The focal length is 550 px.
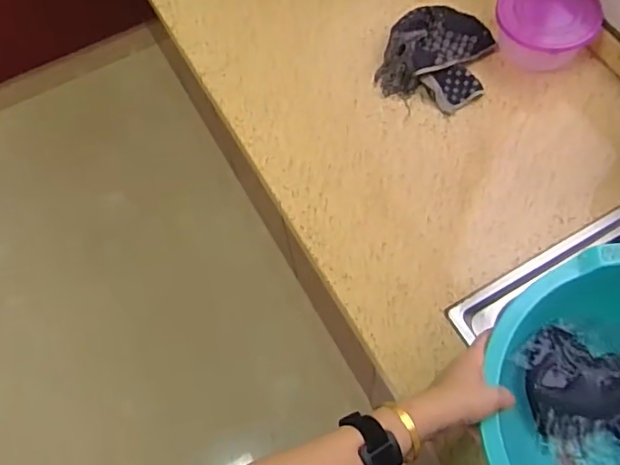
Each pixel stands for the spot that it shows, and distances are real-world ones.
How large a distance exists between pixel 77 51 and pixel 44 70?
0.128 m

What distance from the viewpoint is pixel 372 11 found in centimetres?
100.5

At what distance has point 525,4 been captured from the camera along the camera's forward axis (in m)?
0.892

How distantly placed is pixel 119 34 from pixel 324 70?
1.297m

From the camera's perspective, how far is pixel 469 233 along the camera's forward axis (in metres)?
0.791

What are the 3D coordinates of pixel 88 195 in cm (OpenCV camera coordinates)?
(-75.2, -12.2, 193.1)

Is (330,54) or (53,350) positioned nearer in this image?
(330,54)

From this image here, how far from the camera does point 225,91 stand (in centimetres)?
93.3

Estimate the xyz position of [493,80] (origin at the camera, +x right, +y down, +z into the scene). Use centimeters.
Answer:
(30.4, -24.9, 91.1)

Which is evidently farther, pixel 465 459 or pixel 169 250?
pixel 169 250

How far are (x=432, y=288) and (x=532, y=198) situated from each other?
208 millimetres

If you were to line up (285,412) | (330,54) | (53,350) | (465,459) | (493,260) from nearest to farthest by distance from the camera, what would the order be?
(465,459) < (493,260) < (330,54) < (285,412) < (53,350)

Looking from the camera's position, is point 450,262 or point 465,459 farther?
point 450,262

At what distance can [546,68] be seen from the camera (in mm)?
907

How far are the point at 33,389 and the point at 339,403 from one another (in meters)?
0.928

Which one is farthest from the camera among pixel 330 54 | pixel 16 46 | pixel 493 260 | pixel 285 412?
pixel 16 46

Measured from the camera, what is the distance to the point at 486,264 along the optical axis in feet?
2.506

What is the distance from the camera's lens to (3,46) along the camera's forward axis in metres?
1.893

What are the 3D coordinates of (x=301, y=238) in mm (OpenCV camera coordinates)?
(-10, 11, 799)

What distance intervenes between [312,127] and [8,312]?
133.7 centimetres

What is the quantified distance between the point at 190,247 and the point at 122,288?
25.2cm

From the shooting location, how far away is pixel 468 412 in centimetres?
49.9

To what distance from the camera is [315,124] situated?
895mm
